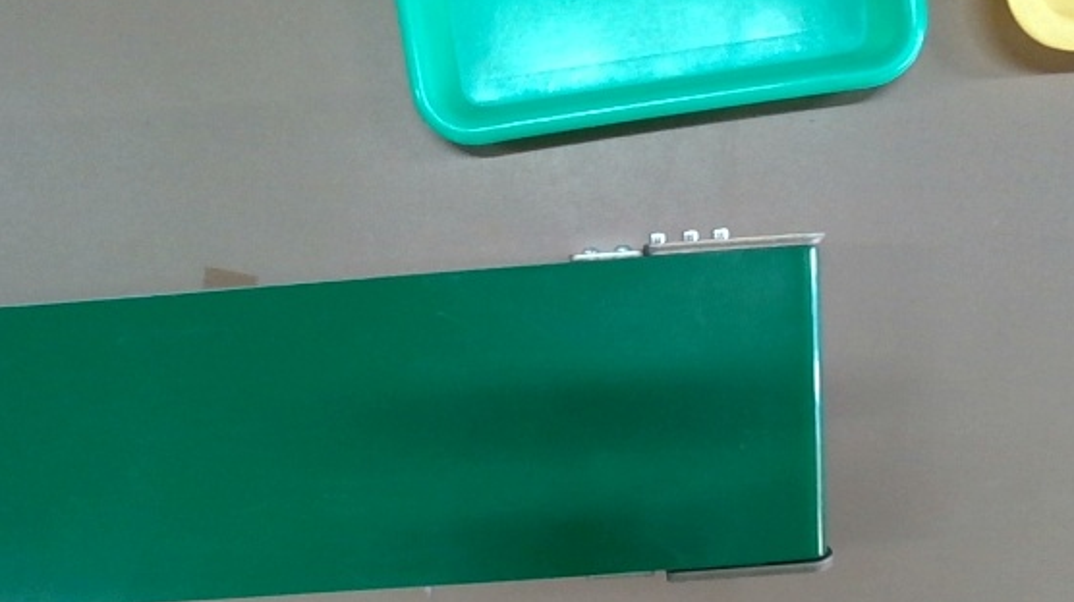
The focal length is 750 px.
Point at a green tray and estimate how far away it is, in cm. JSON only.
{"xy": [578, 20], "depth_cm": 38.0}
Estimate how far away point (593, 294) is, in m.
0.336
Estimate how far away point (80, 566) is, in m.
0.357
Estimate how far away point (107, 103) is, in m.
0.389
